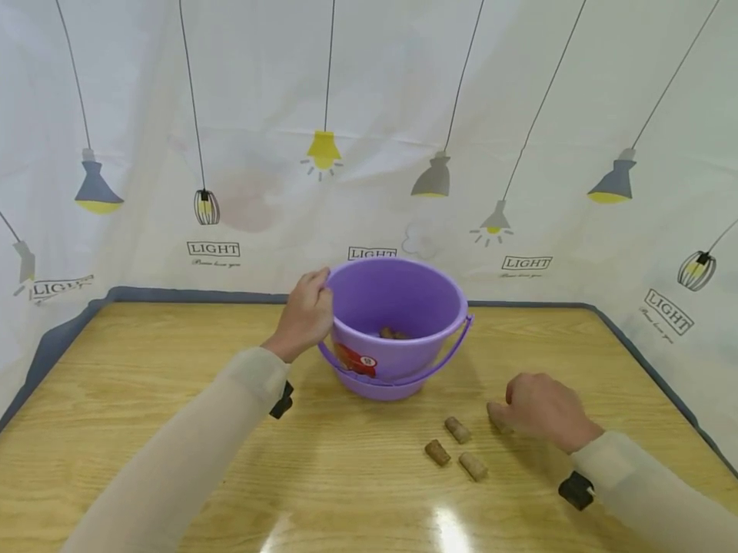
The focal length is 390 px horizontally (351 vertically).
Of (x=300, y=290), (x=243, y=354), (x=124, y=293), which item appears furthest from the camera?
(x=124, y=293)

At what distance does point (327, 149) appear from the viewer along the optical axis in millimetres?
588

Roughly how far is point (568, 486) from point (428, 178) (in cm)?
48.5

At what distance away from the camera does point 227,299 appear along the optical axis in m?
0.755

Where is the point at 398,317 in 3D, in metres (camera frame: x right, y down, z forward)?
(0.047, 0.074, 0.627)

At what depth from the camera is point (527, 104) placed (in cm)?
55.5

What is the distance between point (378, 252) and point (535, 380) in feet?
1.157

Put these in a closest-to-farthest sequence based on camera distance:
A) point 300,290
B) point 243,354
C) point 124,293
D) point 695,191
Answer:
point 243,354
point 300,290
point 695,191
point 124,293

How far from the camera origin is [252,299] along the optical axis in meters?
0.764

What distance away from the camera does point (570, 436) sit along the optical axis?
43.2cm

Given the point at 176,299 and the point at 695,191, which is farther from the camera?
the point at 176,299

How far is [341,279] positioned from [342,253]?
0.137 m

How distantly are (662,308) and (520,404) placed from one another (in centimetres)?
35.1

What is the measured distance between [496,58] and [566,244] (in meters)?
0.379

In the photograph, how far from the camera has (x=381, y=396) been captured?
0.593 meters

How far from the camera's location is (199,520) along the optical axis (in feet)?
1.443

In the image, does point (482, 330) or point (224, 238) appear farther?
point (482, 330)

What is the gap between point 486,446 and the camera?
21.43 inches

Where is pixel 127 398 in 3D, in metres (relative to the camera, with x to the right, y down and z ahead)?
(-0.368, 0.206, 0.564)

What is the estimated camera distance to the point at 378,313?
0.618m

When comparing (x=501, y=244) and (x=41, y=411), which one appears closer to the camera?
(x=41, y=411)

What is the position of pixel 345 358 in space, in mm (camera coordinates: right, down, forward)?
(-33, 130, 547)

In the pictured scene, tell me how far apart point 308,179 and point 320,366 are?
34.2 cm
